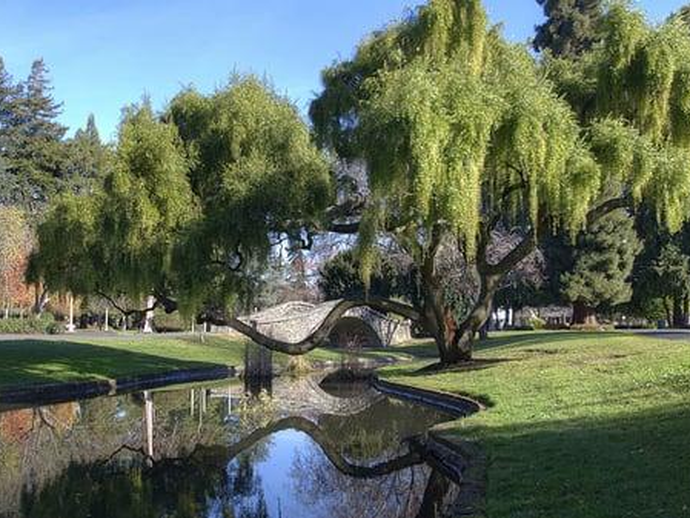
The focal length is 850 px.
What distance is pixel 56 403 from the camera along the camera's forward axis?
2742 centimetres

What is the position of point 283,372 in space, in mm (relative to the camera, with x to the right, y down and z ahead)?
(-3079, 5690, 42593)

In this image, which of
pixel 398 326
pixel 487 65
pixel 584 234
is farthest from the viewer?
pixel 398 326

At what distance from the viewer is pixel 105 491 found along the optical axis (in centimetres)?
1399

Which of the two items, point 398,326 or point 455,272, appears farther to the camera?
point 398,326

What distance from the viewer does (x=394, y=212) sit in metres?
22.3

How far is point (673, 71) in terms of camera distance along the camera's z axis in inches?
867

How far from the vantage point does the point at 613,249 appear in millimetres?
59626

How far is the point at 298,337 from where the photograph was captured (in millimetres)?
53331

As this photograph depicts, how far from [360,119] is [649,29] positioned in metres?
8.00

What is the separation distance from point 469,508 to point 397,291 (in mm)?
59780

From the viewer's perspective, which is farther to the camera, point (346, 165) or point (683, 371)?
point (346, 165)

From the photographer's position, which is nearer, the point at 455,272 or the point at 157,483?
the point at 157,483

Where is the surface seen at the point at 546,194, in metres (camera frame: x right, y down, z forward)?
(5.02, -1.61, 21.56)

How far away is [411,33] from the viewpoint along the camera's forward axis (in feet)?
77.3

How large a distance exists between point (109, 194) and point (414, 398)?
35.2 feet

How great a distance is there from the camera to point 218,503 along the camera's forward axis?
1324 cm

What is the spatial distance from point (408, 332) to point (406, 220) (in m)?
51.4

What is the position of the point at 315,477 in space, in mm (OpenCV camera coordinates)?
(-538, 4007, 15656)

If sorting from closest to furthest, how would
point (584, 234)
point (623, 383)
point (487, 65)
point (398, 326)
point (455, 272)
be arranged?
point (623, 383)
point (487, 65)
point (455, 272)
point (584, 234)
point (398, 326)

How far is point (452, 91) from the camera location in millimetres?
20288

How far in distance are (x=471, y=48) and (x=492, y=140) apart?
328 cm

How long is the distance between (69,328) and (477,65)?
51.8 m
